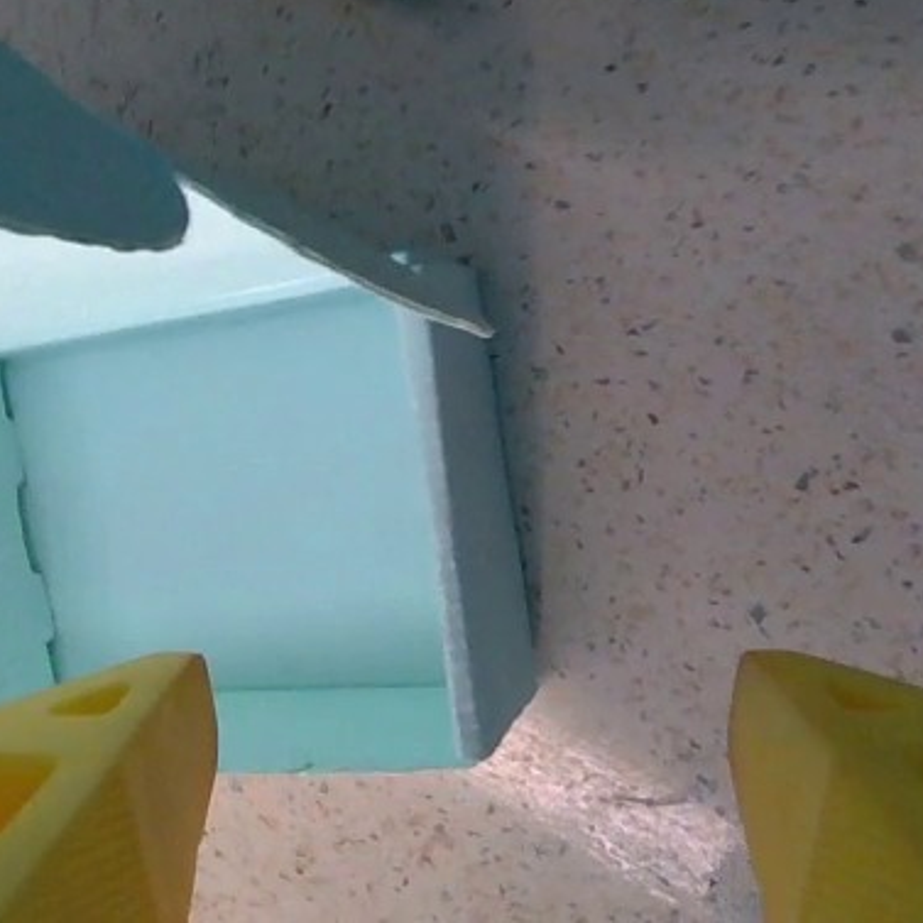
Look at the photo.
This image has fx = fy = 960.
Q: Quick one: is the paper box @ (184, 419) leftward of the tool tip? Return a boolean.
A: true
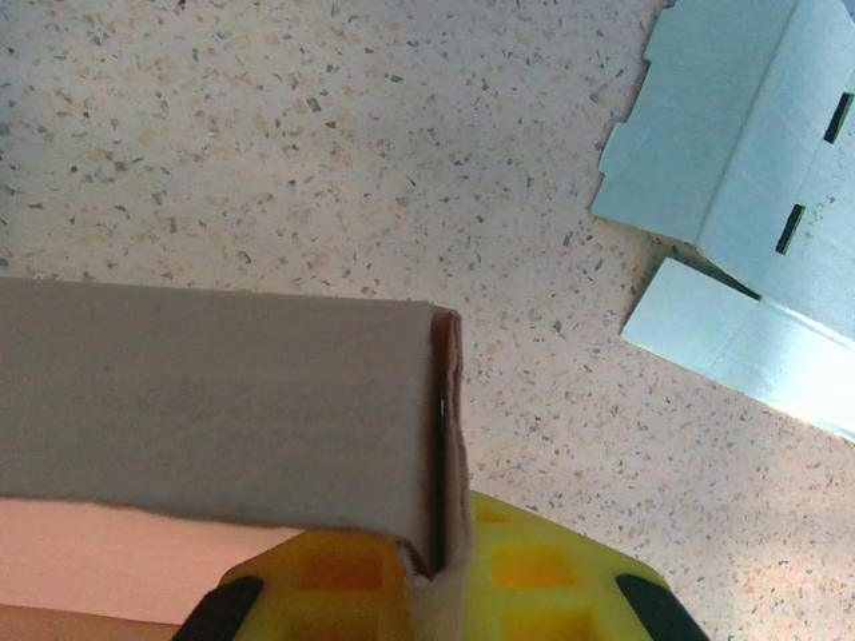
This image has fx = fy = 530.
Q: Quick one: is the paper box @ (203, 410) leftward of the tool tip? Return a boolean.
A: true
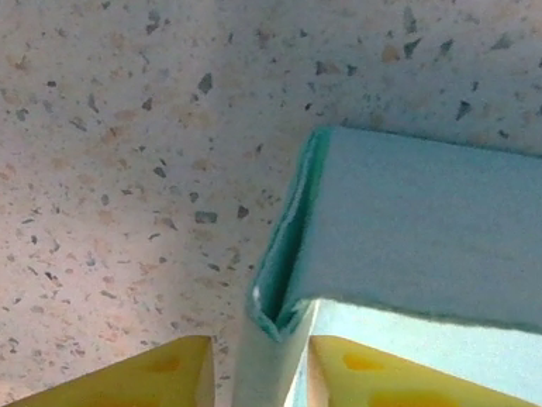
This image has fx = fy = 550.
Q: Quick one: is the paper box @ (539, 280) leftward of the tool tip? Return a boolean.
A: false
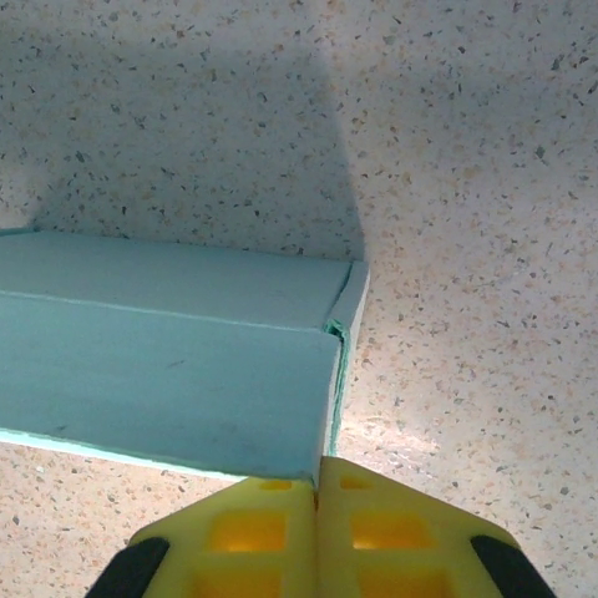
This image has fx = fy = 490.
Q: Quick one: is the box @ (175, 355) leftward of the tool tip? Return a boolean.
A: true
